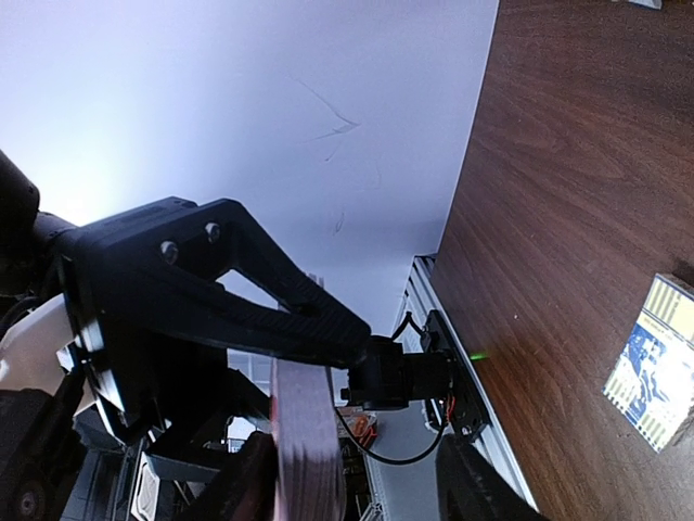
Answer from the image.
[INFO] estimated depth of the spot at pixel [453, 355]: 45.1 cm.
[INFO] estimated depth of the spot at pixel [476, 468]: 7.0 cm.
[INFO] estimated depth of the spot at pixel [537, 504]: 26.1 cm.
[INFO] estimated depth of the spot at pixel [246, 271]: 12.9 cm.
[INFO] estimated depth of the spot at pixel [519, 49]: 32.6 cm.
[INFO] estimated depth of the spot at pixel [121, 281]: 8.8 cm.
